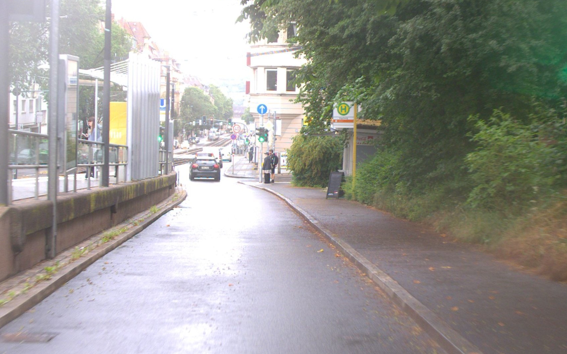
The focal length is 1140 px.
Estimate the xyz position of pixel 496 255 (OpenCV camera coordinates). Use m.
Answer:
(3.17, 1.16, 16.92)

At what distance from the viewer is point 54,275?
43.6 ft

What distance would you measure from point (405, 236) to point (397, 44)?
11.7 ft

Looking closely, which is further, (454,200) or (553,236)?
(454,200)

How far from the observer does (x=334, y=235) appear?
22.2 meters

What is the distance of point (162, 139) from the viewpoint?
3511 centimetres

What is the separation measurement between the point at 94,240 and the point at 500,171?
689 centimetres

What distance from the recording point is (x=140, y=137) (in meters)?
28.0

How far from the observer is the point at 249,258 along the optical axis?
1745cm

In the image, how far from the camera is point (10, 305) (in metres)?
10.7

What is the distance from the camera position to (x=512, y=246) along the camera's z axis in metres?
16.3

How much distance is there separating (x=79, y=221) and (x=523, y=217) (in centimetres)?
725

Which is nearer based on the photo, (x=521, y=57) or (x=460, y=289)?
(x=460, y=289)

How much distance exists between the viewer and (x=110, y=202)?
20482 millimetres

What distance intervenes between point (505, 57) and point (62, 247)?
9241 mm

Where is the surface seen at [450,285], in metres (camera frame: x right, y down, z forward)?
(1.90, 1.22, 12.90)

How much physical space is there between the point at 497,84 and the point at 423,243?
3306 mm

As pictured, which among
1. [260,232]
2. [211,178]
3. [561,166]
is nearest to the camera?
[561,166]

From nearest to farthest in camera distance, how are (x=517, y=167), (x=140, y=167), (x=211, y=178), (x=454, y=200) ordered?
(x=517, y=167) → (x=454, y=200) → (x=140, y=167) → (x=211, y=178)

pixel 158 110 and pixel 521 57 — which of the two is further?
pixel 158 110

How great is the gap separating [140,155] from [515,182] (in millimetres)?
12072

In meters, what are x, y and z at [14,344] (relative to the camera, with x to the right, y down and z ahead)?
(-2.22, 1.37, 9.40)

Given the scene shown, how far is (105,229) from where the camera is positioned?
2084 centimetres
